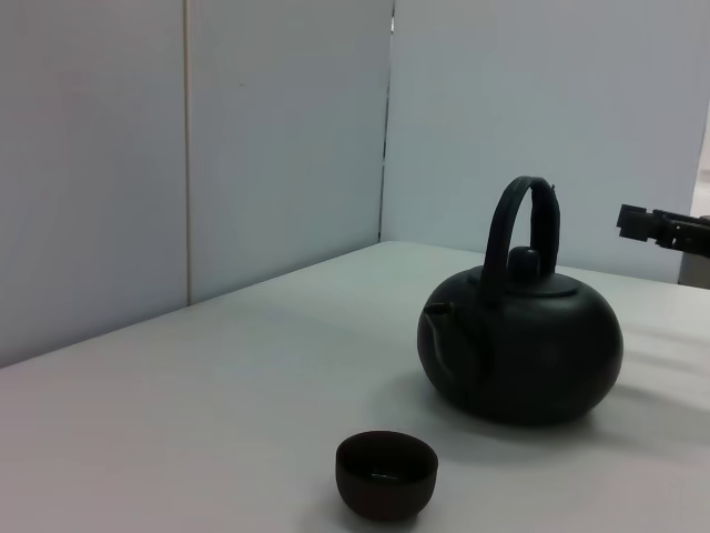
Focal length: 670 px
**Question:** Is the spot at (54, 71) nearer to the point the photo was taken from than the spot at (150, 80)?
**Answer:** Yes

**Question:** Find the real distance, not the image one, between the teapot located at (521, 345) and the spot at (411, 390). (in millimeters)
**Answer:** 109

**Question:** Tell me if the teapot located at (521, 345) is farther away than the spot at (114, 291).
**Answer:** No

